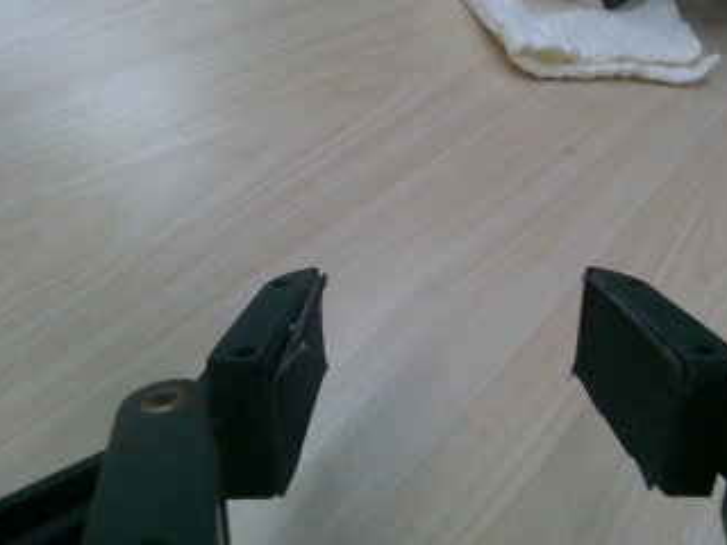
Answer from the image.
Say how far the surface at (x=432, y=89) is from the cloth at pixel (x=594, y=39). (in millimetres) 126
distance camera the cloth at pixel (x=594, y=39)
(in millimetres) 294
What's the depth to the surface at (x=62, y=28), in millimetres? 251
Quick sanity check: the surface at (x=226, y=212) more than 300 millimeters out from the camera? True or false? False.
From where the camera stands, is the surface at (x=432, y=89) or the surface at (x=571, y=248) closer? surface at (x=571, y=248)
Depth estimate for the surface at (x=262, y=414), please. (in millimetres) 71
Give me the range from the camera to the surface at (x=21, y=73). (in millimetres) 229
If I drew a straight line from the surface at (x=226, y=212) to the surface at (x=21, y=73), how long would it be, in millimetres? 122
